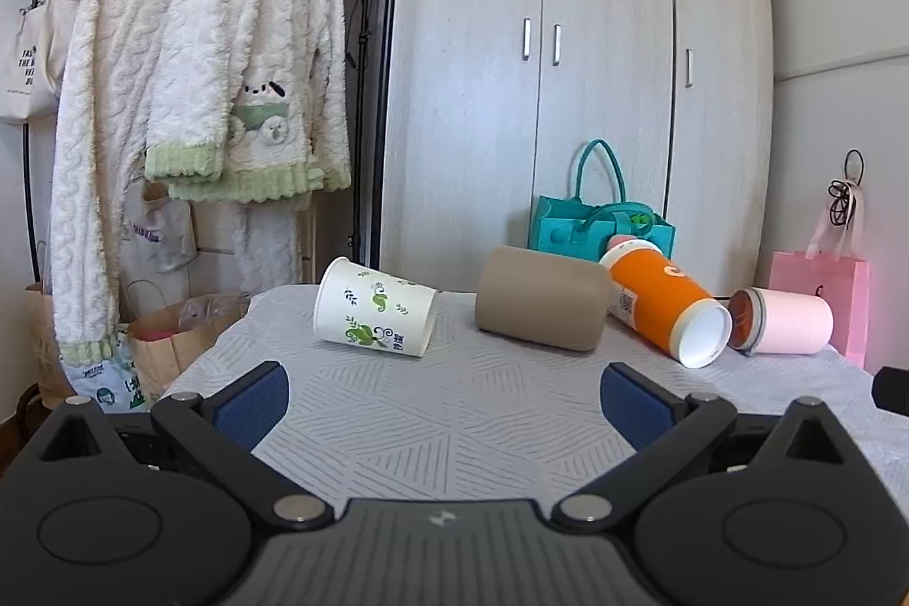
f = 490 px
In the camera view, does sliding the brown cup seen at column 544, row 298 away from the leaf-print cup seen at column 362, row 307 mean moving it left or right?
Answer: Right.
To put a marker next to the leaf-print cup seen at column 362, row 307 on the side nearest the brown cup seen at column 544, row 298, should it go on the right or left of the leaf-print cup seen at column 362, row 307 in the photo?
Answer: Right.
